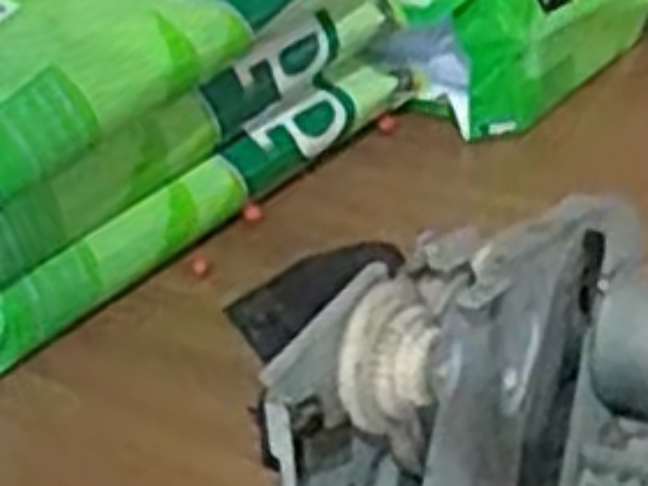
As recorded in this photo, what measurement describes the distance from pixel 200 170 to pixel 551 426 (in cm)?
37.2

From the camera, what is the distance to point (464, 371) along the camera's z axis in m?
0.410

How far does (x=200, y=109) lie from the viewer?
0.778m

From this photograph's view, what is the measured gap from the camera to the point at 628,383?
49.7 centimetres

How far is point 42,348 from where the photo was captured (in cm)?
74.9

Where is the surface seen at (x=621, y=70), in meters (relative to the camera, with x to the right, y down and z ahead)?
(0.191, -0.111, 0.986)

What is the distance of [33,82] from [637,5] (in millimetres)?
479

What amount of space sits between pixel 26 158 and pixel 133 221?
145 mm

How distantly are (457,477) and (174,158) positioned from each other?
394 millimetres

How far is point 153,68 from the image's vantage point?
70.8 centimetres

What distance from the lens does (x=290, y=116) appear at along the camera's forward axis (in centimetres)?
84.9

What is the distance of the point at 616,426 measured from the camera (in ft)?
1.694

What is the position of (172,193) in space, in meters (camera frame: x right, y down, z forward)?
(-0.079, -0.026, 0.792)

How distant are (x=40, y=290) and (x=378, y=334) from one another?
37.6 cm

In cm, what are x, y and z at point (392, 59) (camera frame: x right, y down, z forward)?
(4.0, -10.9, 90.7)

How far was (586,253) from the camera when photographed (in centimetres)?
47.0

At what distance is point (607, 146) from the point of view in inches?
34.26
